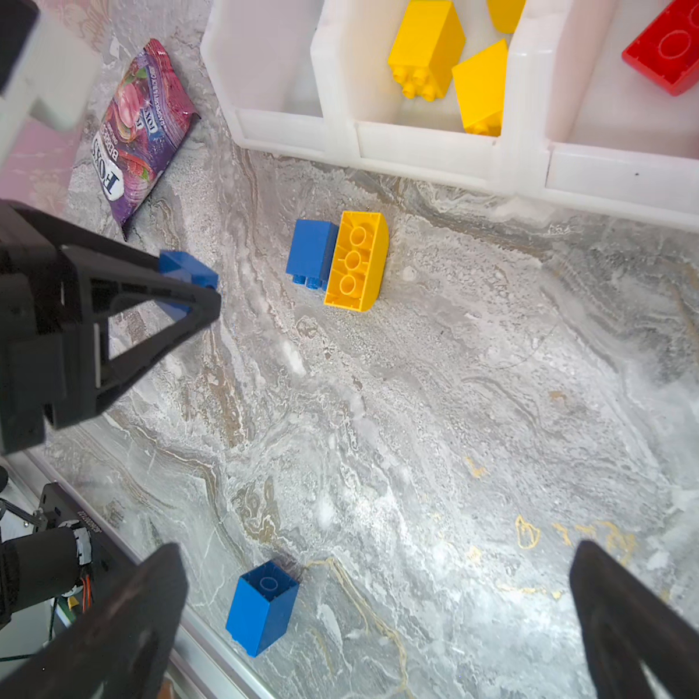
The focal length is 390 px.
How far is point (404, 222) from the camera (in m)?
0.282
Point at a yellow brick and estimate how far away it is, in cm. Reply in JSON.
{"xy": [427, 49], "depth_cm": 24.6}
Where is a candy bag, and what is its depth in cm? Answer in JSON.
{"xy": [147, 120], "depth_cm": 40.2}
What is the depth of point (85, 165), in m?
0.521
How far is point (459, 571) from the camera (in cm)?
24.1
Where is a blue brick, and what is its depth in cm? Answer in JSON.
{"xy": [264, 600], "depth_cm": 27.2}
